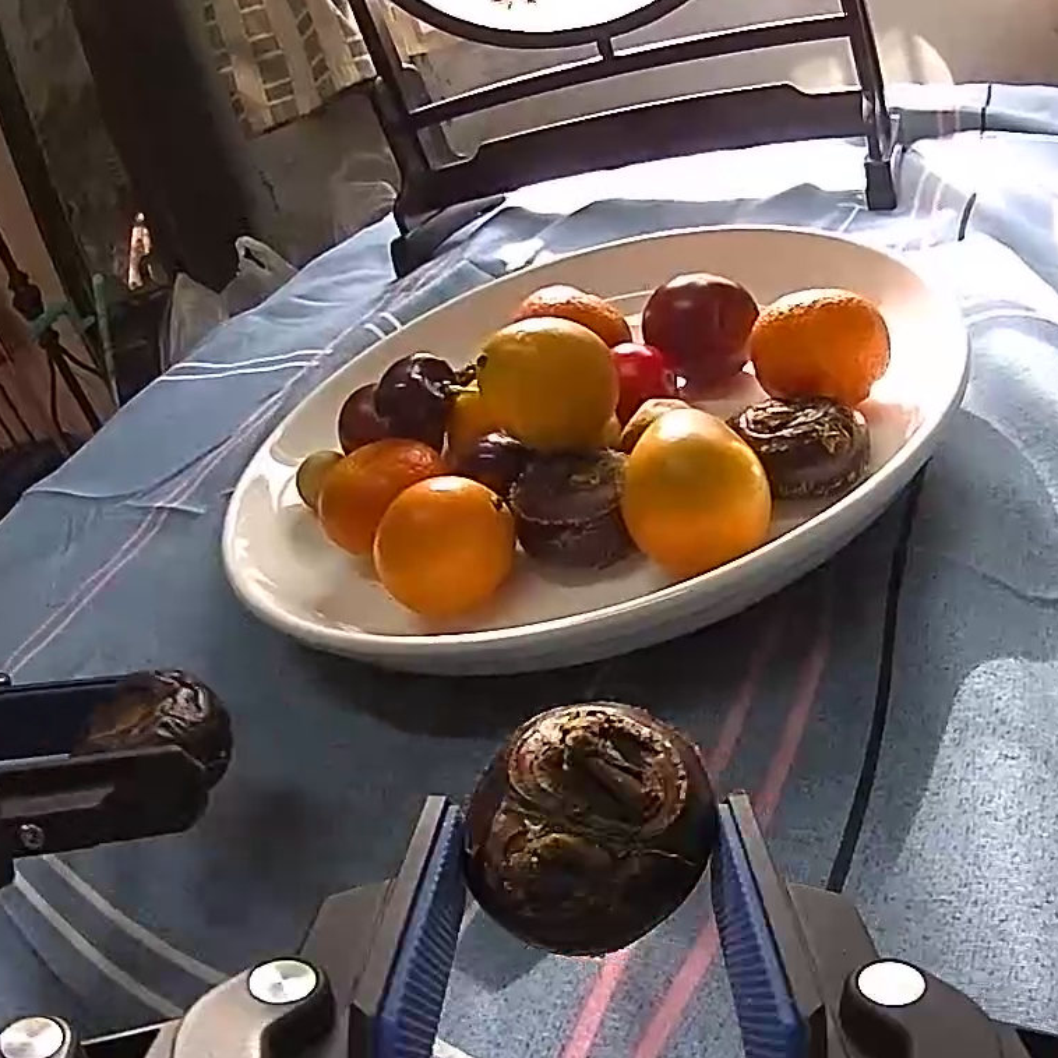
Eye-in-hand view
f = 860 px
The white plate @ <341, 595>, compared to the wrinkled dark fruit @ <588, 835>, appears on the left side in the image.
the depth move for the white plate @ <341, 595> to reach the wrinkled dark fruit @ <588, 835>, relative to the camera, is closer
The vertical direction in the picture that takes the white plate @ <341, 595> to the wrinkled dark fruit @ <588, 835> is down.
